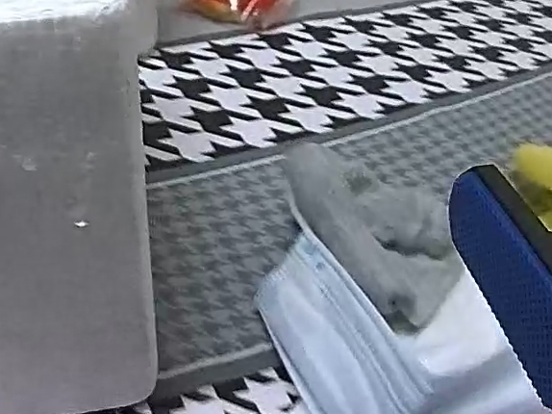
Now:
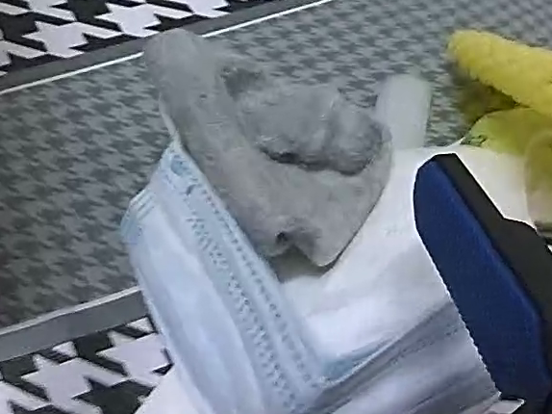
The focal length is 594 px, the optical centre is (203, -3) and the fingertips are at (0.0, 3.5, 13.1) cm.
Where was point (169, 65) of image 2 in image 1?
[305, 170]
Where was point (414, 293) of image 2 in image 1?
[485, 343]
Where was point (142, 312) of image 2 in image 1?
[273, 362]
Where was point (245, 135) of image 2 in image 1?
[364, 223]
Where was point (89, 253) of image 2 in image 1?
[226, 318]
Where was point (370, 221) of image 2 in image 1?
[452, 293]
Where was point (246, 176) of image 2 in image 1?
[368, 254]
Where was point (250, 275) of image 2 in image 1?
[373, 328]
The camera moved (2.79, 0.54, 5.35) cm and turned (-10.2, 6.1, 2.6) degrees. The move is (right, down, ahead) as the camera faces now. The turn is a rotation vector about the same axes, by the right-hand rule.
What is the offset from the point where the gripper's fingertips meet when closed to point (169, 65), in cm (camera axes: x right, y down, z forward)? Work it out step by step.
Same point in image 1: (305, 170)
Lens distortion: too large to triangulate
Estimated depth: about 17.3 cm
Right of the camera = (x - centre x) * depth / focal length = (169 - 203) * 17.3 / 594 = -1.0 cm
Down from the camera = (y - centre y) * depth / focal length = (65 - (-3)) * 17.3 / 594 = 2.0 cm
Offset = (right, down, depth) - fingertips = (-1.0, 2.0, 17.3) - (0.0, 3.5, 13.1) = (-1.0, -1.5, 4.2) cm
If I closed now, would that point be between the fingertips? no
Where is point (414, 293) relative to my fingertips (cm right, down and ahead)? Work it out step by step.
Same point in image 1: (485, 343)
Lens distortion: too large to triangulate
Estimated depth: about 13.4 cm
Right of the camera: about 5.5 cm
Down from the camera: about 7.7 cm
Offset = (right, down, depth) - fingertips = (5.5, 7.7, 13.4) - (0.0, 3.5, 13.1) = (5.5, 4.2, 0.3) cm
If I closed now, would that point be between the fingertips? no
